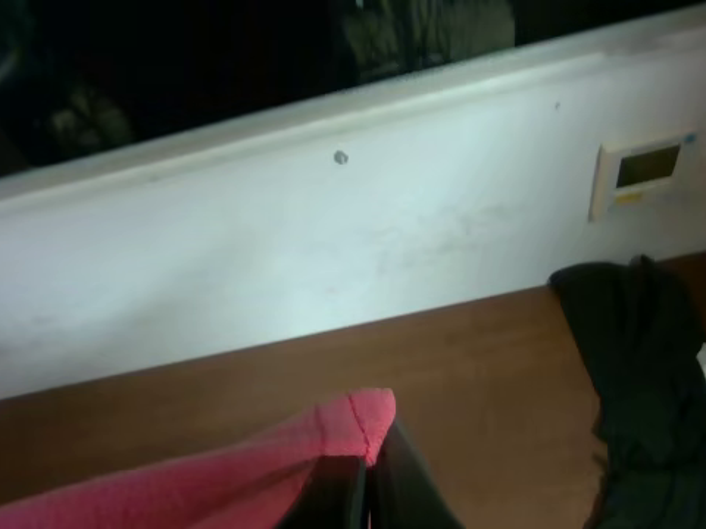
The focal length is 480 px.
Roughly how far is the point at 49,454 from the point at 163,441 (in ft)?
0.67

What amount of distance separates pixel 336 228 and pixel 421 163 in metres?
0.15

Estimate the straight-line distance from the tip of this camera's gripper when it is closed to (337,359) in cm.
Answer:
71.9

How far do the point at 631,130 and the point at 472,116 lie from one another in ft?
0.73

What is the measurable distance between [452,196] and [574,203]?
0.19 metres

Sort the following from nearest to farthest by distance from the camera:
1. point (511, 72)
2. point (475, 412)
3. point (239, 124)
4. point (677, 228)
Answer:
point (511, 72) → point (239, 124) → point (475, 412) → point (677, 228)

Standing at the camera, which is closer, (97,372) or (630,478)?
(630,478)

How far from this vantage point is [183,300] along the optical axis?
2.535ft

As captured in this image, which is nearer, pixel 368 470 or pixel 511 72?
pixel 368 470

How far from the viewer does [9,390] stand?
895 millimetres

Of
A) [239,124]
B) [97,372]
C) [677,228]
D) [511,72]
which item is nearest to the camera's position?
[511,72]

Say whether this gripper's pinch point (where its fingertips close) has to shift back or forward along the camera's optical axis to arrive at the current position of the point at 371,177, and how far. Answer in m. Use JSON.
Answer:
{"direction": "forward", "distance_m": 0.546}

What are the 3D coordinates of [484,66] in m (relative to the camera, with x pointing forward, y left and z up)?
(0.588, -0.165, 0.247)

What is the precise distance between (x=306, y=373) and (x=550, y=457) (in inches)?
15.25

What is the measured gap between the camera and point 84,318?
2.562ft

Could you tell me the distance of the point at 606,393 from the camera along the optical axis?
2.149ft

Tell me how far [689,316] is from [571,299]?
16.4 cm

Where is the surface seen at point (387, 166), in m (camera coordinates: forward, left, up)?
(0.632, -0.046, 0.130)

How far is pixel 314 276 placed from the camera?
76.0cm

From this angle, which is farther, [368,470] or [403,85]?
[403,85]

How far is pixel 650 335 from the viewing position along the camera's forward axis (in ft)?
2.25

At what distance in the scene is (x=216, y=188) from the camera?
63.5 centimetres

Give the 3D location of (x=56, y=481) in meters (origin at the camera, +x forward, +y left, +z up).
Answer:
(0.757, 0.464, -0.340)

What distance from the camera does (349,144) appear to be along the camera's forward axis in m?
0.61

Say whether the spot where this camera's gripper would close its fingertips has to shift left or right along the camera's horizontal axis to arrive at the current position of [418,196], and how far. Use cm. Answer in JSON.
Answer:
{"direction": "right", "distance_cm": 8.9}

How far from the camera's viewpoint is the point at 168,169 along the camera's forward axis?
0.61 metres

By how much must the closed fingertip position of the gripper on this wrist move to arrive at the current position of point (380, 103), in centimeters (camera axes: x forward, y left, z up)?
(48.7, -3.1, 23.2)
